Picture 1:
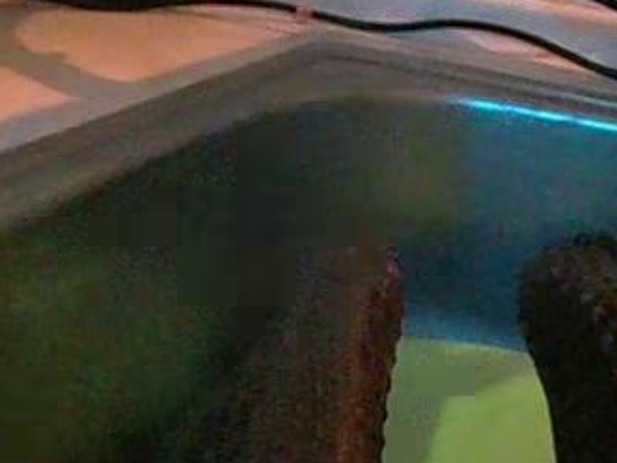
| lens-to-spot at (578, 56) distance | 435 mm |
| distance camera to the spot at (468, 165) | 407 mm |
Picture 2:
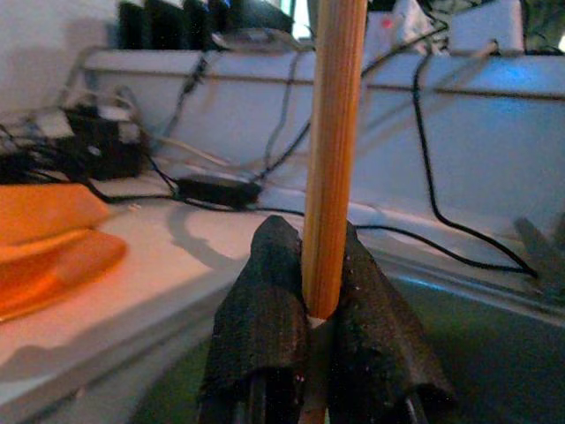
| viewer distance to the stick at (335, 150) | 63 mm |
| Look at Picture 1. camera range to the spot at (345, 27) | 505 mm |
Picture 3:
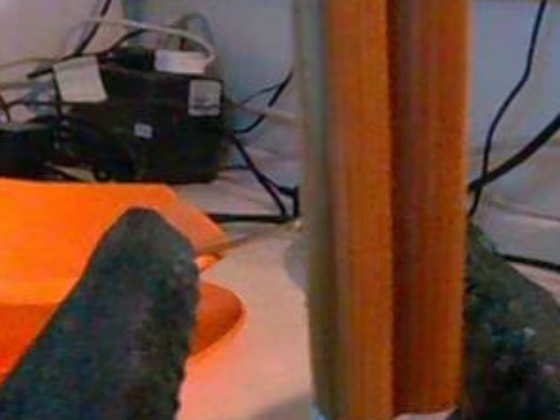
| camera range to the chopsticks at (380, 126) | 66 mm |
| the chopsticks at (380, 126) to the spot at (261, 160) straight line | 680 mm |
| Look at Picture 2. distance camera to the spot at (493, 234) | 409 mm |
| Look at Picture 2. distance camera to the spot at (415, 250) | 441 mm |
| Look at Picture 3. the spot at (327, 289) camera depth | 68 mm |
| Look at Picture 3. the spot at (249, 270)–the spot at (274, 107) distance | 272 mm |
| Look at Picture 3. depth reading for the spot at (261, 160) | 745 mm |
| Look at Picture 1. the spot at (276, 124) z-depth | 376 mm |
